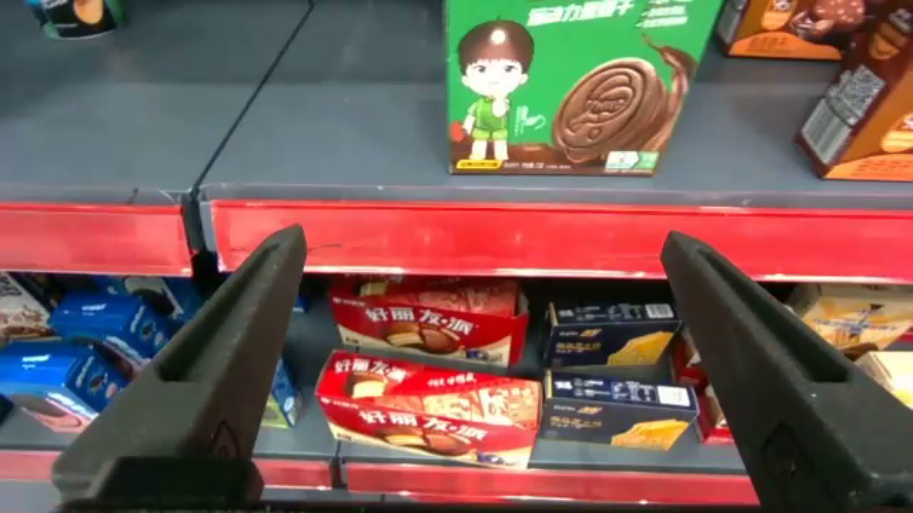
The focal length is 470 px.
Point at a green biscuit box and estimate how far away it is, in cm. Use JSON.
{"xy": [572, 70], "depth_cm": 20.7}
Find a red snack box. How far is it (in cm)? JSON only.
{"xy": [410, 406], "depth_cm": 47.8}
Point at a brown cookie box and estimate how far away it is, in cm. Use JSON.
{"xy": [853, 137], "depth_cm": 22.0}
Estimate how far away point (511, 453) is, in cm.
49.8
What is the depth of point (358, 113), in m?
0.307
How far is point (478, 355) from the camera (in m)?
0.598
